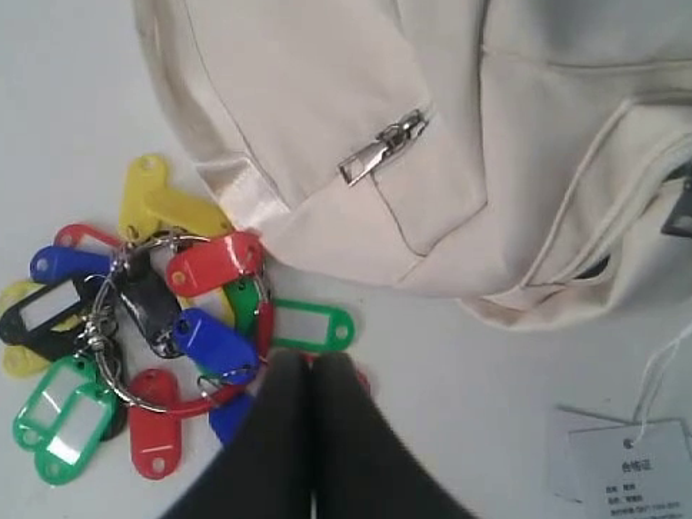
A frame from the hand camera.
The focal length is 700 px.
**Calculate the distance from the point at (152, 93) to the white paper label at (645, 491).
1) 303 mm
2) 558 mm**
1

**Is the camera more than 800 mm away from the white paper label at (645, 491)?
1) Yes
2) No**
2

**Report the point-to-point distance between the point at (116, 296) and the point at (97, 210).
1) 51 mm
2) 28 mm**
1

